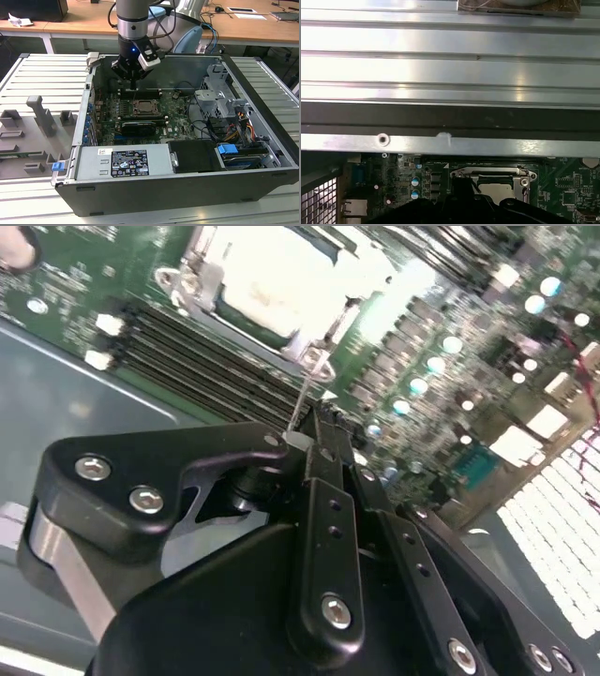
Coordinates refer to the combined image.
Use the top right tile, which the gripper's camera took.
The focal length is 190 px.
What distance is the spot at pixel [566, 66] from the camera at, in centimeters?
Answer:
approximately 24.8 centimeters
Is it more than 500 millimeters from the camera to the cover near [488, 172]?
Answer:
no
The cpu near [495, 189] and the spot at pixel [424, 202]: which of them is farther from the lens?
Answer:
the cpu near [495, 189]
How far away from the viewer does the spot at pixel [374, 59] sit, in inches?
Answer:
approximately 9.6 inches
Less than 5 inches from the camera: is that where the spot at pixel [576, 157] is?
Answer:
yes
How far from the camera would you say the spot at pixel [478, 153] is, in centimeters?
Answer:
approximately 7.0 centimeters
